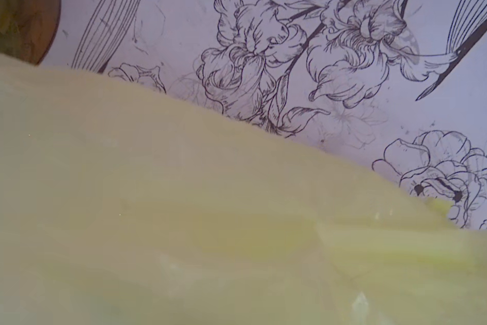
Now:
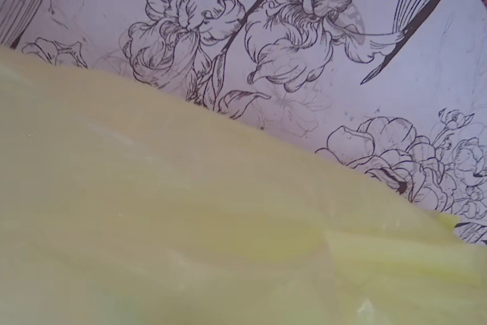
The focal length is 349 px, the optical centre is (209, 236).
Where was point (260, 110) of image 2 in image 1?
[321, 125]
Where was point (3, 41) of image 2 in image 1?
[93, 66]
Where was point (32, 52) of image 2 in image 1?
[116, 76]
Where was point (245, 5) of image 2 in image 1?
[307, 31]
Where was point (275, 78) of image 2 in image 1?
[334, 95]
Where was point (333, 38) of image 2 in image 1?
[389, 59]
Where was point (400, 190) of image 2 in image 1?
[456, 199]
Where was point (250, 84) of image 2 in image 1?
[311, 102]
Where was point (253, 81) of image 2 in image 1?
[314, 98]
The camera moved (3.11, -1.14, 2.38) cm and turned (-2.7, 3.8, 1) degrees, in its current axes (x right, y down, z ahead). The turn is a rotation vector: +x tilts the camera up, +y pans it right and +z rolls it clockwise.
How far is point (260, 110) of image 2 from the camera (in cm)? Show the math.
Same point in image 1: (321, 125)
Lens distortion: small, but non-square pixels can throw off triangulation
Depth by eye: about 25.3 cm
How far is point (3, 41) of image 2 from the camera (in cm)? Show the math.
Same point in image 1: (93, 66)
Lens distortion: small, but non-square pixels can throw off triangulation
Depth by eye: about 25.2 cm
